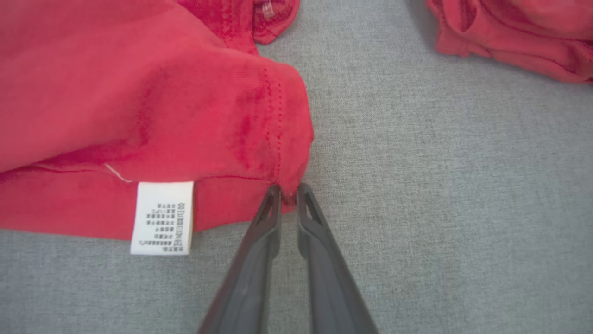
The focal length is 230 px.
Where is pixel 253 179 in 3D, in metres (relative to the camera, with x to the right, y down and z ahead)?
(-0.022, -0.002, 0.112)

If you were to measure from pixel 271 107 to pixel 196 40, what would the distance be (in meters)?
0.041

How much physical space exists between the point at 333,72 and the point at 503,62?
118 millimetres

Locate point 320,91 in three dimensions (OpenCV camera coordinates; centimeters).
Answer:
(1.4, -5.5, 13.3)

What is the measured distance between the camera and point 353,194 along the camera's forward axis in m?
0.120

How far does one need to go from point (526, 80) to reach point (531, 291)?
13.3cm

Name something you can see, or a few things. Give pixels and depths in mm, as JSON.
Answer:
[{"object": "white care label", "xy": [162, 217], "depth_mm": 101}, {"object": "red hem", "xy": [282, 138], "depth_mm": 101}]

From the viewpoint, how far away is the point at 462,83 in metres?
0.139

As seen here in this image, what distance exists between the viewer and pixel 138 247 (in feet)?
0.321

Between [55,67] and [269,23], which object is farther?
[269,23]

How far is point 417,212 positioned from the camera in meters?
0.119

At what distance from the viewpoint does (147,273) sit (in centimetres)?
10.9

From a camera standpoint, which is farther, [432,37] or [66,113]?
[432,37]

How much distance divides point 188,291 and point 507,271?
165 mm

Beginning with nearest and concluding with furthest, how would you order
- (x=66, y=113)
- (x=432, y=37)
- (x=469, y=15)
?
(x=66, y=113) → (x=469, y=15) → (x=432, y=37)

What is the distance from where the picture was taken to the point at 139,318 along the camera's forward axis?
10.6cm

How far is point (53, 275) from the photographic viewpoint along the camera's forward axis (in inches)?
4.24

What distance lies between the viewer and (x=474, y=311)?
110 millimetres
